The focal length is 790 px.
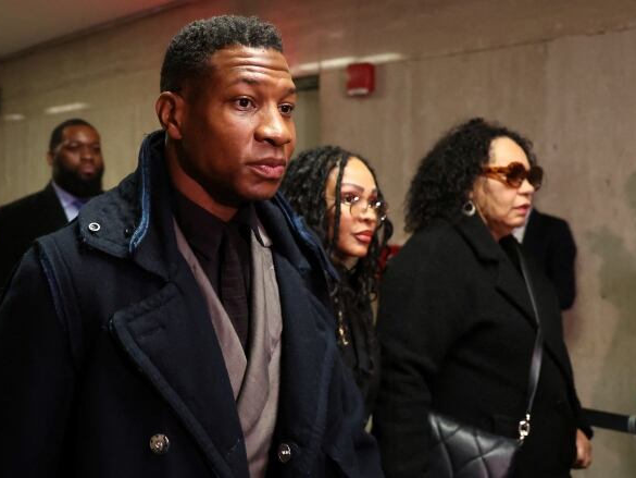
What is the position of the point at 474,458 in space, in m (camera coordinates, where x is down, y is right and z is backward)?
(0.66, 0.47, -2.38)

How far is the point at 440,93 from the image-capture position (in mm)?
5018

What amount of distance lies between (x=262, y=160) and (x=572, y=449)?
1903 mm

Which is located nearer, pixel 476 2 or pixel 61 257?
pixel 61 257

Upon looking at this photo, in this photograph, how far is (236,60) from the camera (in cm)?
134

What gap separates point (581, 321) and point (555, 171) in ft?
2.82

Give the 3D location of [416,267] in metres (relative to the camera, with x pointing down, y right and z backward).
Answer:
(0.09, 0.32, -2.58)

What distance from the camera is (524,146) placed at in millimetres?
2922

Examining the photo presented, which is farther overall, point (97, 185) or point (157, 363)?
point (97, 185)

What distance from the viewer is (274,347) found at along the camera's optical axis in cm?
150

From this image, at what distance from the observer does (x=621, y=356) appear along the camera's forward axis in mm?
4327

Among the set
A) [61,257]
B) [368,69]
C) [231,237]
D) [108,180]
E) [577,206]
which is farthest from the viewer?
[108,180]

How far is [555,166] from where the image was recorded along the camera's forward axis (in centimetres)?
453

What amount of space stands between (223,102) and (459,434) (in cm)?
149

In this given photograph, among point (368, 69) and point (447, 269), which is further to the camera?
point (368, 69)

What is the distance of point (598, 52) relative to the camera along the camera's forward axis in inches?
169

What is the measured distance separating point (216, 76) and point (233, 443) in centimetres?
63

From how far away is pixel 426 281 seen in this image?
2.55 m

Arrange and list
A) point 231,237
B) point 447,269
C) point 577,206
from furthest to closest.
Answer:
point 577,206 → point 447,269 → point 231,237

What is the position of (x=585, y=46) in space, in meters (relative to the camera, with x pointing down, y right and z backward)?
(-1.05, 1.45, -4.34)

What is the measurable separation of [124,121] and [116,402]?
6.66 m

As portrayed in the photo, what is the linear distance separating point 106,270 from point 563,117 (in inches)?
145

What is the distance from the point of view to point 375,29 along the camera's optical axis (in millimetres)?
5378
